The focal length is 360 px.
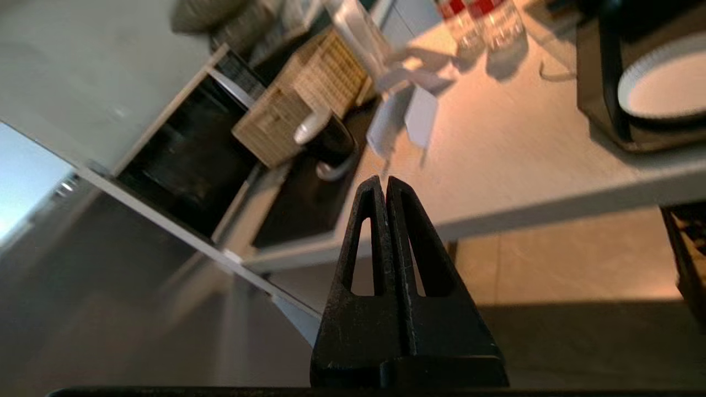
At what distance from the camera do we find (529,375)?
3.479ft

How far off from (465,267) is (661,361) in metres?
0.664

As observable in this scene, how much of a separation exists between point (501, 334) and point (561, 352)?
0.622 feet

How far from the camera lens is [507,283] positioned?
4.253 ft

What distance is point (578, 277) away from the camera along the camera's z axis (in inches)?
45.47

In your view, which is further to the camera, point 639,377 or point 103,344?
point 639,377

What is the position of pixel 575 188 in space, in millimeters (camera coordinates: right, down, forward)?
(222, -9, 355)

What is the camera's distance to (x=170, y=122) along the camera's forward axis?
0.838 meters

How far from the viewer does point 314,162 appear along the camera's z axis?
80.8 cm

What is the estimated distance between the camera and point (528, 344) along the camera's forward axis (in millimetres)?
1117

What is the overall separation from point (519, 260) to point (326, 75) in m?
1.001

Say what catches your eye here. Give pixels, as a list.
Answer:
- tabletop (524, 137)

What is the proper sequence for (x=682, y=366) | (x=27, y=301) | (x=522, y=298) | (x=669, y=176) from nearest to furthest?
(x=669, y=176) → (x=27, y=301) → (x=682, y=366) → (x=522, y=298)

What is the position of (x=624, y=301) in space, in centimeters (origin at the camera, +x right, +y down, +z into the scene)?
(78.7, 30.2, 102.8)

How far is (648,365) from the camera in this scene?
0.903 metres

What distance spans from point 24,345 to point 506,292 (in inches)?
50.60

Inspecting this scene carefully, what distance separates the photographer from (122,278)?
23.17 inches

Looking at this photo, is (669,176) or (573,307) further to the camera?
(573,307)
